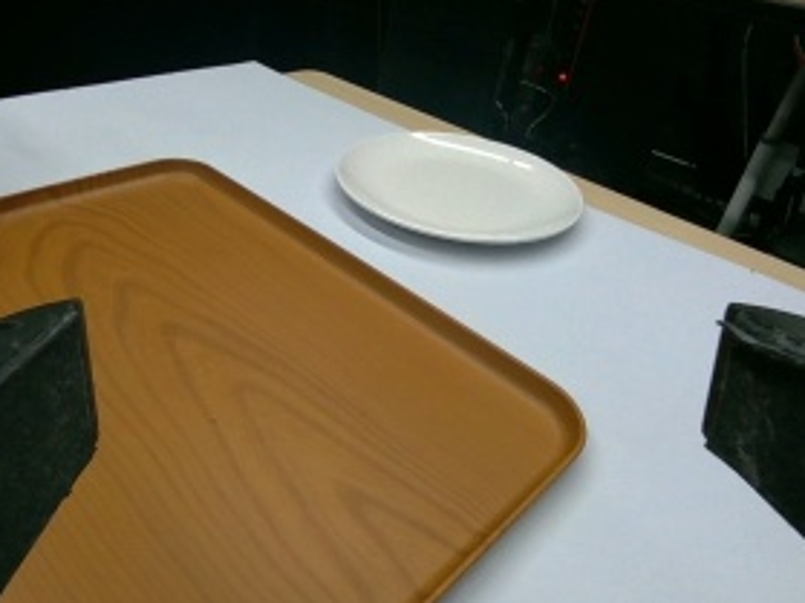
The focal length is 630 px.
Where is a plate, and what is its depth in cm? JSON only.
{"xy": [460, 188], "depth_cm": 53.1}
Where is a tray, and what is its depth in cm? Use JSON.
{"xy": [336, 439], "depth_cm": 29.2}
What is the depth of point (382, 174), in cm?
53.8
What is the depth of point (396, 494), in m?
0.269
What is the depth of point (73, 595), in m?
0.222
